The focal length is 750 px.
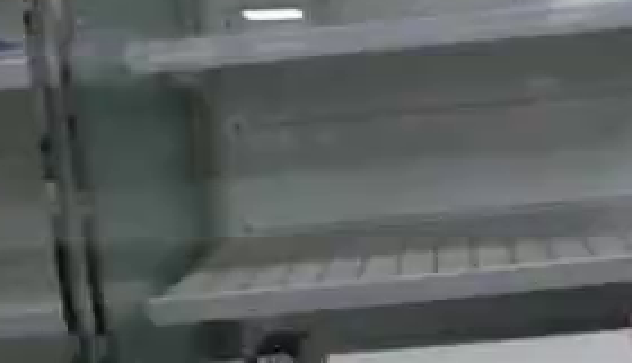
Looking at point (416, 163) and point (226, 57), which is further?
point (416, 163)

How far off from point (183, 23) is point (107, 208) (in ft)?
1.63

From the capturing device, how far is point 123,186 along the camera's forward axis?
3.700ft

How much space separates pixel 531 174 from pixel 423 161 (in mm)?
207

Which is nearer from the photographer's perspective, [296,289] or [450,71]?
[296,289]

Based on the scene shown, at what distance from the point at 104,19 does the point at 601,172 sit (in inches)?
35.18

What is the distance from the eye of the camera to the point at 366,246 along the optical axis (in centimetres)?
127.7

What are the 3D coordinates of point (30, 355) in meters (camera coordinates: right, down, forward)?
(-0.531, 0.329, 1.531)

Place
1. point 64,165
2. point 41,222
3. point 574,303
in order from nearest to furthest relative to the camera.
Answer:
1. point 64,165
2. point 574,303
3. point 41,222

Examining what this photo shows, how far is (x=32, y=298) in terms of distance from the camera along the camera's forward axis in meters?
1.18

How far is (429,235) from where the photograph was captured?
1.28m

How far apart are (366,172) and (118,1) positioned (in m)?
0.53

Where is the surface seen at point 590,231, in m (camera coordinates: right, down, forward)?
(0.451, 0.083, 1.176)

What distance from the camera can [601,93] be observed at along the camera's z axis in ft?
4.37

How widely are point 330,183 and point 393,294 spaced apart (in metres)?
0.40

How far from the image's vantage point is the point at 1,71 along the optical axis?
1.09 m

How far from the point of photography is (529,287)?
103.8 cm

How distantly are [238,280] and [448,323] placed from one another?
0.44 m

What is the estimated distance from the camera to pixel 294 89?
1426 millimetres

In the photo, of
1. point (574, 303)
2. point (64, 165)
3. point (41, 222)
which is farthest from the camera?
point (41, 222)

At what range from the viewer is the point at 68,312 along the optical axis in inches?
41.03

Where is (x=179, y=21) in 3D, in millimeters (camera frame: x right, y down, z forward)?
(-246, -298, 1429)

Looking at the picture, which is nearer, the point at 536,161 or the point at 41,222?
the point at 536,161
